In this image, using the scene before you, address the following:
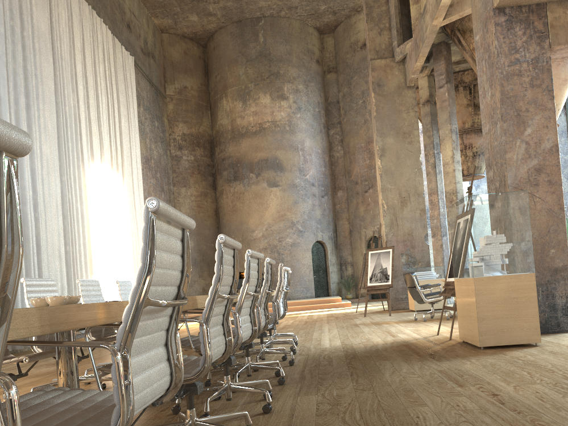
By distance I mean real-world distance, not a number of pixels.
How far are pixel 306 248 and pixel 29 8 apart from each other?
39.6ft

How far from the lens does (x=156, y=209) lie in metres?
1.29

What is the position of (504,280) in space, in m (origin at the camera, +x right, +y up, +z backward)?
(2.18, -0.66, -4.92)

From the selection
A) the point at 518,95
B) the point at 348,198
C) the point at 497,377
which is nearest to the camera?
the point at 497,377

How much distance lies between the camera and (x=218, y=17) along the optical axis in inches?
817

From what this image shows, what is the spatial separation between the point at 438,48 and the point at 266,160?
8.84 meters

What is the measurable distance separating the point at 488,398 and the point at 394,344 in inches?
116

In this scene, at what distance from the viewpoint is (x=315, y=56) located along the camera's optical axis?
2185cm

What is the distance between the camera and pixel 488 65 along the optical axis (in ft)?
21.3

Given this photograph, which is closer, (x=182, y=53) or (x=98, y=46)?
(x=98, y=46)

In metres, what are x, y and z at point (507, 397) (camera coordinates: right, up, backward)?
(1.35, -1.10, -2.90)

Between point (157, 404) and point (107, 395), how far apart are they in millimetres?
172

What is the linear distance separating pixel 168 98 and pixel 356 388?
759 inches

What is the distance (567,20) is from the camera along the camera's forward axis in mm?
6176

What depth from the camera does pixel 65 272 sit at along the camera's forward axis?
10.9 meters

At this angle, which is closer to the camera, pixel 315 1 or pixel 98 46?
pixel 98 46

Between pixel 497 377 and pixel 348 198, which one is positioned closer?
pixel 497 377

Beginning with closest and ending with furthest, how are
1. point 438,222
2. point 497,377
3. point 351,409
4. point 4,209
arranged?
point 4,209 < point 351,409 < point 497,377 < point 438,222

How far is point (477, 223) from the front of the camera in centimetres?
5073

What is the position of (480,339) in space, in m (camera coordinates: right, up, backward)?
(1.95, -1.25, -4.85)

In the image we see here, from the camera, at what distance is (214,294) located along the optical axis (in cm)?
214

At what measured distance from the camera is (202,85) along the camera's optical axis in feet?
73.2

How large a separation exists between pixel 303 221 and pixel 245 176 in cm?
292
